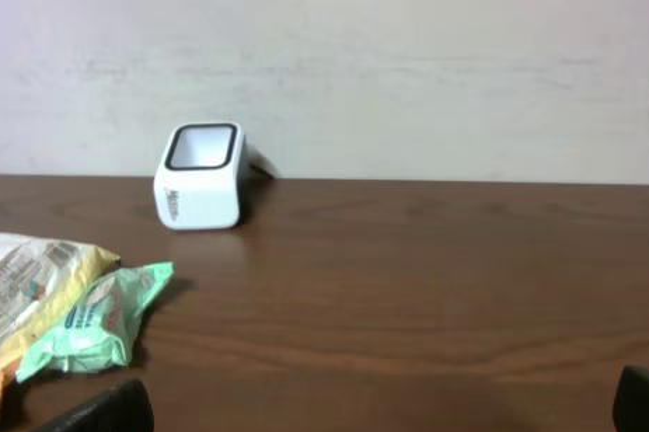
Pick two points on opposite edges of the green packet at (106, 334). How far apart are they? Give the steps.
Actual size ≈ 5.8 cm
Opposite edges: (76, 304), (131, 359)
Size in the image = √((131 - 76)² + (359 - 304)²) = 78 px
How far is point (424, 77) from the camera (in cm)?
53.5
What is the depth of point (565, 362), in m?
0.32
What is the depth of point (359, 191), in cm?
58.1
